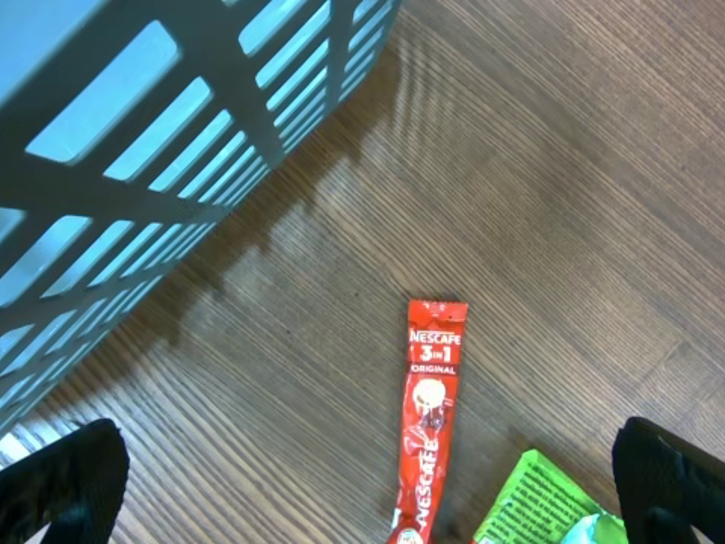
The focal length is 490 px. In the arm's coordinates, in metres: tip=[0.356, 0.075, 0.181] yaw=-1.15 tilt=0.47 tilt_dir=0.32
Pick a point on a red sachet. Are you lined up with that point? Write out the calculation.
Red sachet: pixel (437, 318)
Spot straight below the gripper: (355, 332)
Error right in the image ≈ 0.048 m
Error up in the image ≈ 0.009 m
Image right, in the arm's axes = (cos(yaw), sin(yaw)) = (cos(-1.15), sin(-1.15)) = (0.408, -0.913)
Image up, in the arm's axes = (-sin(yaw), cos(yaw)) = (0.913, 0.408)
Move = error right * image right + error up * image up = 0.048 * (0.408, -0.913) + 0.009 * (0.913, 0.408) = (0.028, -0.040) m
New position = tip + move = (0.356, 0.075) + (0.028, -0.040) = (0.384, 0.035) m
Length of the move = sqrt(0.028^2 + (-0.040)^2) = 0.049 m
Lined up (within 0.02 m)? 0.049 >= 0.02, so no
